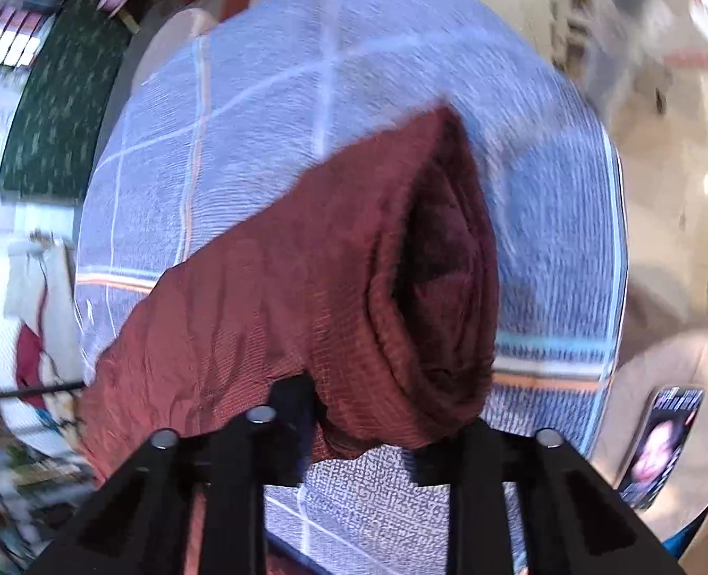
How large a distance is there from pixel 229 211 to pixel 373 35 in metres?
0.15

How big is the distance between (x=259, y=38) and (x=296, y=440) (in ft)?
0.91

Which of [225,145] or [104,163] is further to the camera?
[104,163]

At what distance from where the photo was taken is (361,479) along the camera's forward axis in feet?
0.58

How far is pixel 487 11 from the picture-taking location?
0.12m

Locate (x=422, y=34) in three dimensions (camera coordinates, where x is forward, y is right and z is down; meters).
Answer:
(0.143, 0.040, -0.144)

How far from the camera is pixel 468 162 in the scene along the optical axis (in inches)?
4.53

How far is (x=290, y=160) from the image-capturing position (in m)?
0.19

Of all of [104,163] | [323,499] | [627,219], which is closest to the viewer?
[627,219]

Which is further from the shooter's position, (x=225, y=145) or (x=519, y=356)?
(x=225, y=145)

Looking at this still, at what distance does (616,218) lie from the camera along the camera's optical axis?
10.9 cm

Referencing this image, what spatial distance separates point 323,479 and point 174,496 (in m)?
0.16

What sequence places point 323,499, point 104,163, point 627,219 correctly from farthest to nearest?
point 104,163 > point 323,499 > point 627,219

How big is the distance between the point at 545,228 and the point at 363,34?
15.7 cm

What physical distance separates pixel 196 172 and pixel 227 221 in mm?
63

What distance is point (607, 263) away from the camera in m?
0.11

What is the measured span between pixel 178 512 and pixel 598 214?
0.589 feet

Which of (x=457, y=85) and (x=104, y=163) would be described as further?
(x=104, y=163)

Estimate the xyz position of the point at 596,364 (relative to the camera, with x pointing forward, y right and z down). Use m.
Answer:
(0.115, 0.110, 0.037)

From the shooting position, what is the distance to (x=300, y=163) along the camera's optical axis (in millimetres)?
182

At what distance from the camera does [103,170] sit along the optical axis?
1.102 feet

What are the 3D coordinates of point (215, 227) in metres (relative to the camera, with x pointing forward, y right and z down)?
(0.222, -0.102, -0.043)

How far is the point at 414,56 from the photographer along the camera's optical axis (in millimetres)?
146
